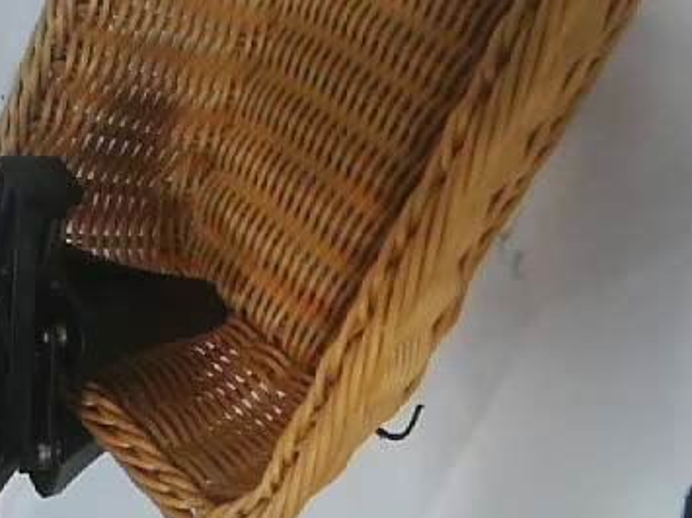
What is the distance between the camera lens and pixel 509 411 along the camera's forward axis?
1.129 feet

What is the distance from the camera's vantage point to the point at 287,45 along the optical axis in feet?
1.301

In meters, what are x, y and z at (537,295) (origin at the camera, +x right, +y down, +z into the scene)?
(0.065, 0.012, 0.339)

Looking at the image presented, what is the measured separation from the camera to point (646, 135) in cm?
31.9

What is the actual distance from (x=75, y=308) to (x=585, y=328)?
0.166 m

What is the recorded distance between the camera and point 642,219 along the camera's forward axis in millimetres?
319

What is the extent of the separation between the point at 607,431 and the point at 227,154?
0.190 meters

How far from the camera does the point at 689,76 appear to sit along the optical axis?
311 millimetres

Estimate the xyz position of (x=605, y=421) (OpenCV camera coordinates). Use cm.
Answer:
(8.4, 5.3, 32.4)

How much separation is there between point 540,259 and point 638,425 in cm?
6.3

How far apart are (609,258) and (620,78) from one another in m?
0.057

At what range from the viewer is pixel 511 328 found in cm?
34.5

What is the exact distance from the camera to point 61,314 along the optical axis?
0.316 meters

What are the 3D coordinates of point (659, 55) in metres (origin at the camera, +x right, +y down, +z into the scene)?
(0.098, -0.063, 0.316)

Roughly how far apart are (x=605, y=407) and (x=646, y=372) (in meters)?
0.018

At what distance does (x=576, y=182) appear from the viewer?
33.2 cm

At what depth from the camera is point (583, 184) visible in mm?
330

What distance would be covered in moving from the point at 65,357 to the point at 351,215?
0.119 meters
